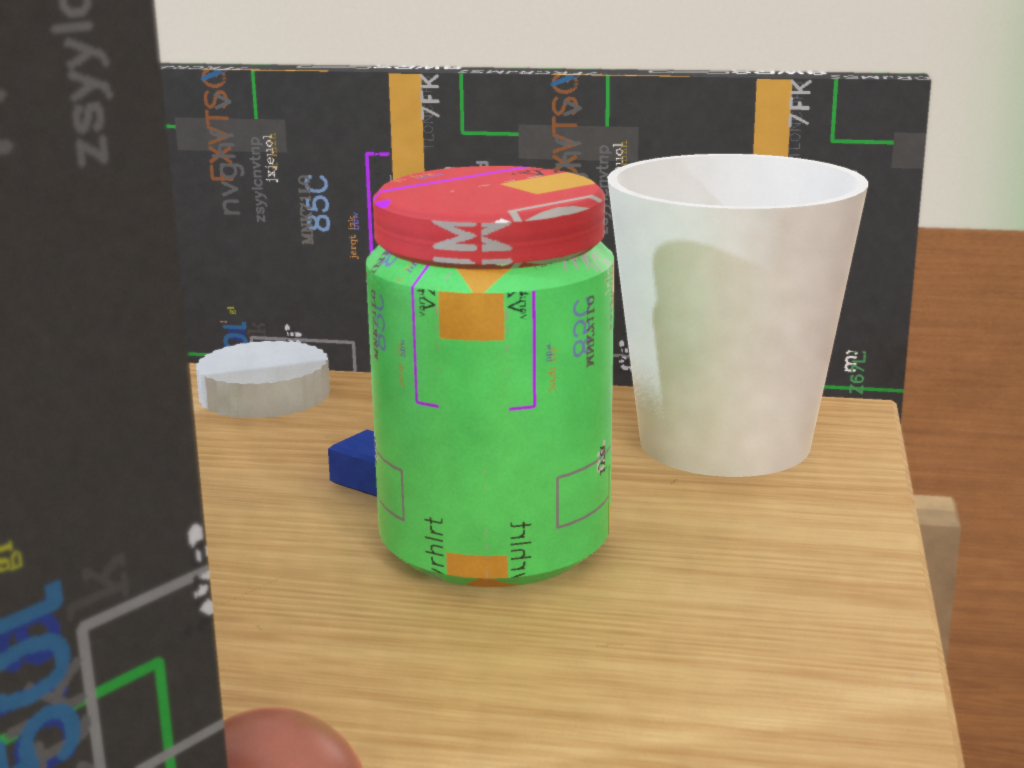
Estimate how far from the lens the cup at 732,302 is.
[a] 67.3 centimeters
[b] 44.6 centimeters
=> b
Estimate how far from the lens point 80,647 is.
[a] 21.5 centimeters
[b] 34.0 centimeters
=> a
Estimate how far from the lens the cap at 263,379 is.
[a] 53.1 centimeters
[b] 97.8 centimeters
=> a
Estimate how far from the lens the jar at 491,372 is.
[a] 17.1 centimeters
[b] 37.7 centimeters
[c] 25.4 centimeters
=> b
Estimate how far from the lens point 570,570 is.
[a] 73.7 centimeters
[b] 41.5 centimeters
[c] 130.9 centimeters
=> b
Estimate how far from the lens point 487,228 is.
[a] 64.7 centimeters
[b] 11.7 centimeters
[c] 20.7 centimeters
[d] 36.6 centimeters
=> d
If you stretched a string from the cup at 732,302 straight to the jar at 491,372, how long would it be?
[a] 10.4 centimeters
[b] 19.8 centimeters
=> a
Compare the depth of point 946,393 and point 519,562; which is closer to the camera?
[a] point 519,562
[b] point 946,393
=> a
